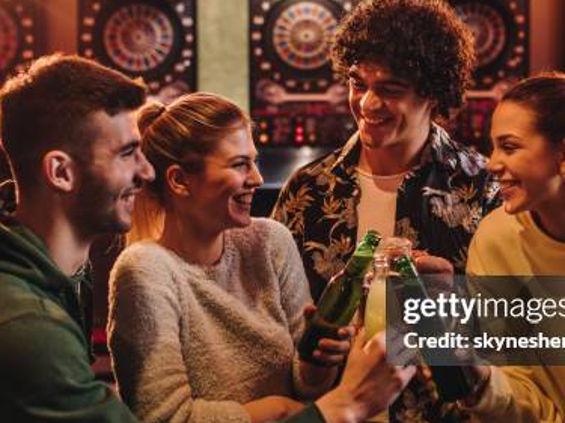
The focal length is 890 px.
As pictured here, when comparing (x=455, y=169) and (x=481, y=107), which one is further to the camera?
(x=481, y=107)

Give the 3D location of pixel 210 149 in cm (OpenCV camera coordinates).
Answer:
(-15, -12, 179)

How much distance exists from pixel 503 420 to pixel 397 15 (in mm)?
1095

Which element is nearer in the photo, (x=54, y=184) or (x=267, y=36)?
(x=54, y=184)

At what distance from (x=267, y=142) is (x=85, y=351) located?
3.79 metres

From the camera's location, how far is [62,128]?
1461mm

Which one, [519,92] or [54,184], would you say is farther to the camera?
[519,92]

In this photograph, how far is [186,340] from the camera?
5.76 ft

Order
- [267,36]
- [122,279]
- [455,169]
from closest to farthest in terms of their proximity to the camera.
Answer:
[122,279]
[455,169]
[267,36]

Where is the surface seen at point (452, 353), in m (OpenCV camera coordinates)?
(0.32, 0.27, 1.65)

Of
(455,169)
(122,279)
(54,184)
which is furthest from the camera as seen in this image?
(455,169)

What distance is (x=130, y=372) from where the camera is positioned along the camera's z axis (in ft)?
5.46

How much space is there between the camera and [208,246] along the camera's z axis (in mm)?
1848

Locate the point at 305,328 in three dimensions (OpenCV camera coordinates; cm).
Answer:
(5, 25, 186)

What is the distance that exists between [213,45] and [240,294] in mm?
4006

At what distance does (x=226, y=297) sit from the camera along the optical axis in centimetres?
180

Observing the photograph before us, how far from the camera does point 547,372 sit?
75.2 inches

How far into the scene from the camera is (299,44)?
5139 mm

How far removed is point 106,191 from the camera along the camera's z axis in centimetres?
149

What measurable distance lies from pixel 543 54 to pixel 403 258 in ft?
15.2

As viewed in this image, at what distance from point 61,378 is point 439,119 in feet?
5.36

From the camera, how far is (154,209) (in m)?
1.90

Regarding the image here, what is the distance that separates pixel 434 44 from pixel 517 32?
10.1 feet
